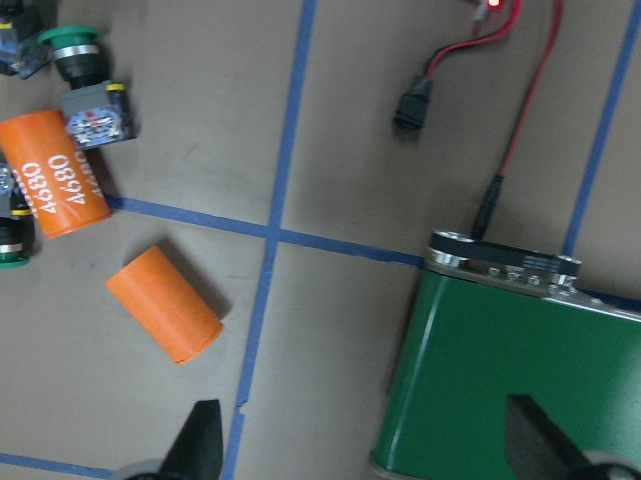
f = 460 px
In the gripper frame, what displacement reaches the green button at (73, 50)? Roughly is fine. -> 18 centimetres to the left; 17 centimetres up; 17 centimetres forward
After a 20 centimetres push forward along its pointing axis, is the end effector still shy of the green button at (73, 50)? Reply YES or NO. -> NO
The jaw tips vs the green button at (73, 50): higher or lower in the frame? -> lower
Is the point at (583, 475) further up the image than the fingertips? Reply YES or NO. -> NO
